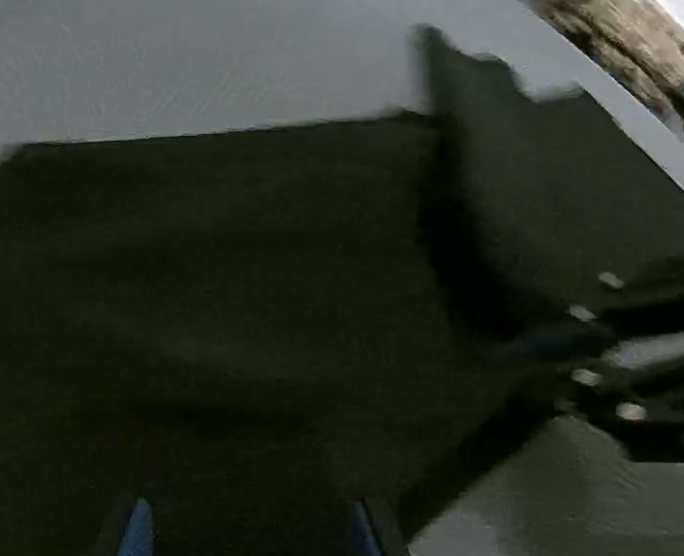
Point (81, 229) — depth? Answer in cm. 22.9
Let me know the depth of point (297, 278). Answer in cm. 25.2
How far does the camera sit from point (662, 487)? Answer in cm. 25.9
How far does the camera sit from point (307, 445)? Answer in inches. 8.0
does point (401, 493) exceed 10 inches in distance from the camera No
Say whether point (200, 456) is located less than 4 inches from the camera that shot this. No
